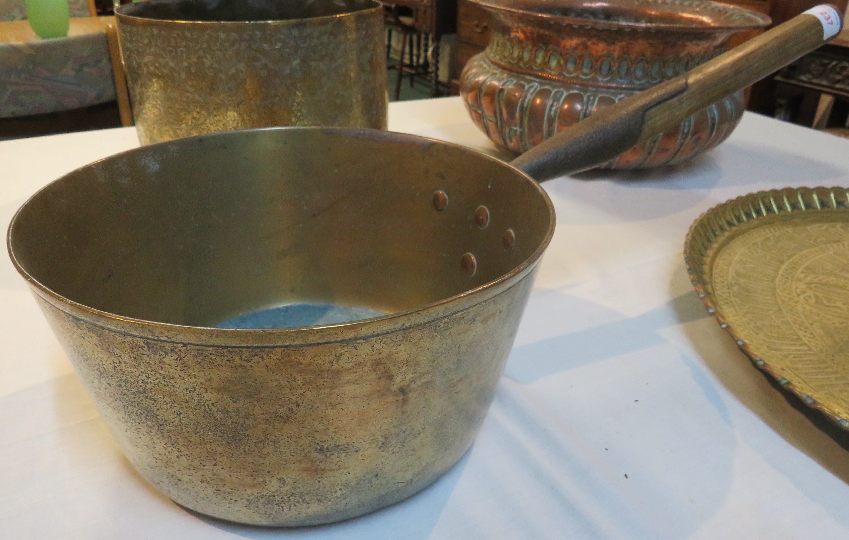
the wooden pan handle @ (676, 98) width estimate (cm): 2.5
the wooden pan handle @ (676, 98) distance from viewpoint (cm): 58.1
